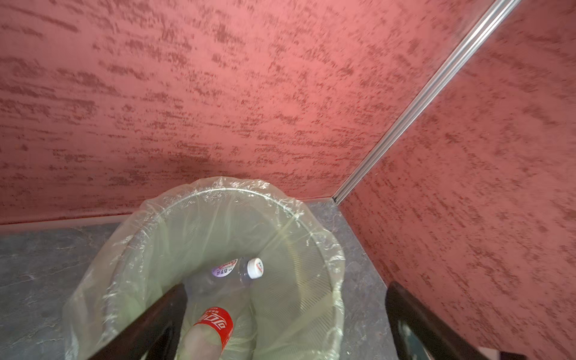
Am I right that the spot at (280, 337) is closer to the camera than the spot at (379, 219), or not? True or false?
True.
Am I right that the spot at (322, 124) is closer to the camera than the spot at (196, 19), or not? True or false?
False.
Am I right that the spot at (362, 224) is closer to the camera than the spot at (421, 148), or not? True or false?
False.
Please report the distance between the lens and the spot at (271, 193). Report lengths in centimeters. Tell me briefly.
Somewhere near 34.4 centimetres.
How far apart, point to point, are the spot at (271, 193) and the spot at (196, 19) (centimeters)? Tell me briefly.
roughly 26.4 centimetres
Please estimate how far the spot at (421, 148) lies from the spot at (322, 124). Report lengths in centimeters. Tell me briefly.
My estimate is 37.4 centimetres.
